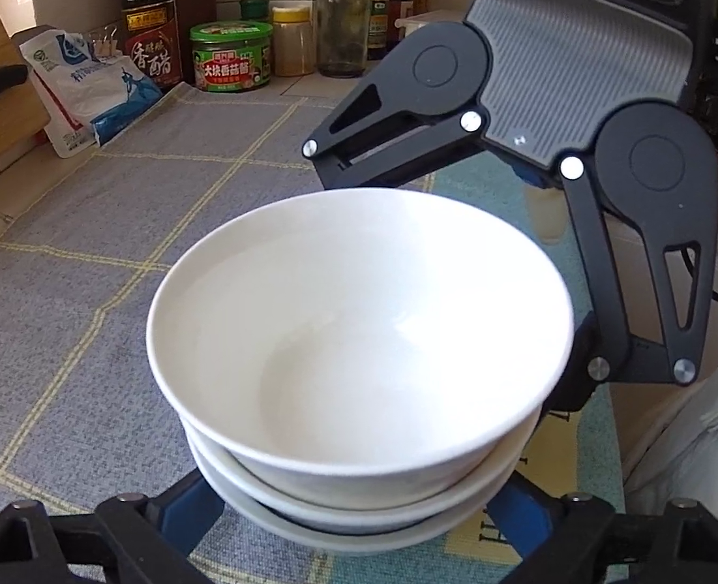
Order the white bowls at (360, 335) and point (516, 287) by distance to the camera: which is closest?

Point (516, 287).

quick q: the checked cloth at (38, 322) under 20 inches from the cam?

Yes.

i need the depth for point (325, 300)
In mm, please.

167 millimetres.

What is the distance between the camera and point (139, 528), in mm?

77 millimetres.

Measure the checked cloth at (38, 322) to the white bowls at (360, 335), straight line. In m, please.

0.201 metres.

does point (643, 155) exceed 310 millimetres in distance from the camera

No.

